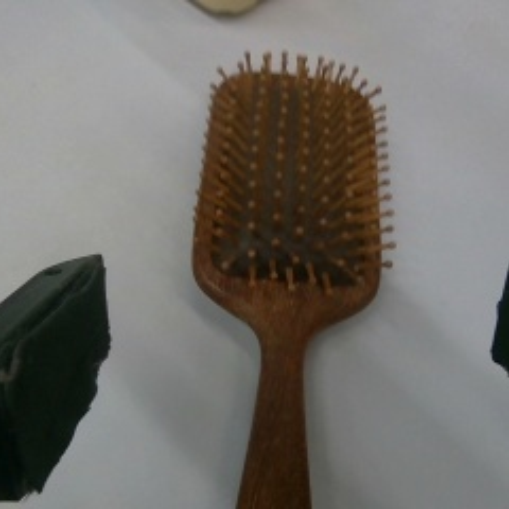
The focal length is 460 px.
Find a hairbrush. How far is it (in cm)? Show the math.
Position in the image: (291, 200)
Edges: (196, 279), (378, 279)
Apparent size = 378 − 196 = 182 px
True size ≈ 7.5 cm
Distance = focal length × true size ÷ apparent size = 460 × 7.5 ÷ 182 = 19.0 cm
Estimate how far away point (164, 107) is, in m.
0.240
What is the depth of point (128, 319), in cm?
19.3
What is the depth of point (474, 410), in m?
0.190
